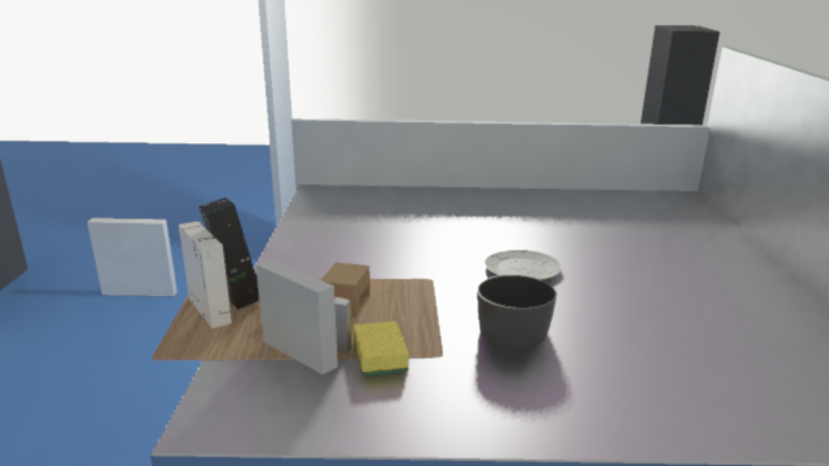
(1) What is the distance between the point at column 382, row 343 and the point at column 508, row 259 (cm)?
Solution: ~44.7 cm
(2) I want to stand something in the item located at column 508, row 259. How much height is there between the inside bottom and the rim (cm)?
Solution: ~0.9 cm
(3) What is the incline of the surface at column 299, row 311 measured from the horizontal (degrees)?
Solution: ~90 deg
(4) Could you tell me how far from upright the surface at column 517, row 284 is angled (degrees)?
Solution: ~3 deg
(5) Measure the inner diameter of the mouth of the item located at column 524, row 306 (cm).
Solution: ~11.7 cm
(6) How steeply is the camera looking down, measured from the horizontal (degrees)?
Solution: ~21 deg
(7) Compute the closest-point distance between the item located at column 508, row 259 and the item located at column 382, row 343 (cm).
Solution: ~28.5 cm
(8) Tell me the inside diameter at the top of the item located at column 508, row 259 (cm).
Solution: ~13.9 cm
